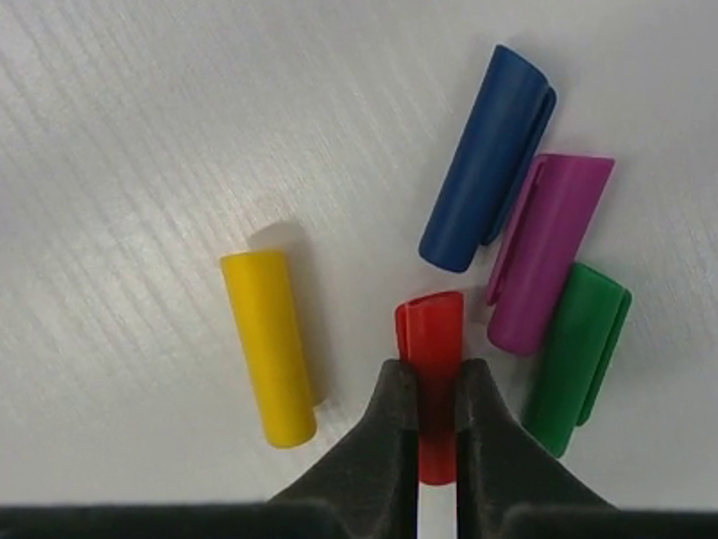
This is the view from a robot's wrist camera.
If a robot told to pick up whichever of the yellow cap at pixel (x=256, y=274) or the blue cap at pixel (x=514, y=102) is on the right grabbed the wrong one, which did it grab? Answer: The yellow cap.
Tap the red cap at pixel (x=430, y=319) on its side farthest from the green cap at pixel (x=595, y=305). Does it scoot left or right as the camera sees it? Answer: Right.
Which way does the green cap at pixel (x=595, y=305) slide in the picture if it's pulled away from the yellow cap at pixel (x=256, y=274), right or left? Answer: Right.
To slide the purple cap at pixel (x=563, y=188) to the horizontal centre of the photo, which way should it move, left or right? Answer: Left.
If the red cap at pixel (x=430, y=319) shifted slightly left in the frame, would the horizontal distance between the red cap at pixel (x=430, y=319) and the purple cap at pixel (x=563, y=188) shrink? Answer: No.
